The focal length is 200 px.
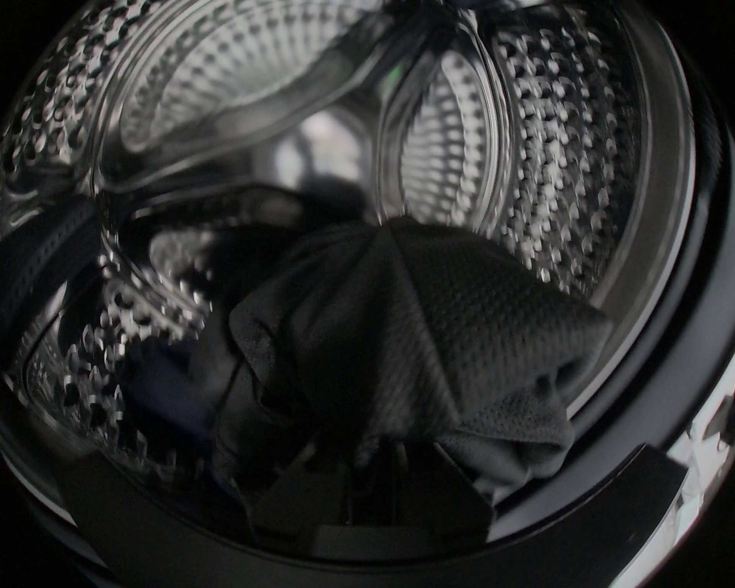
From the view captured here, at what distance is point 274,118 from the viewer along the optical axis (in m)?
0.105

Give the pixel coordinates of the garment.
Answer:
(412, 329)

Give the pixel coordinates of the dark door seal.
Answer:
(657, 430)

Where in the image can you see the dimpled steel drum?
(552, 152)
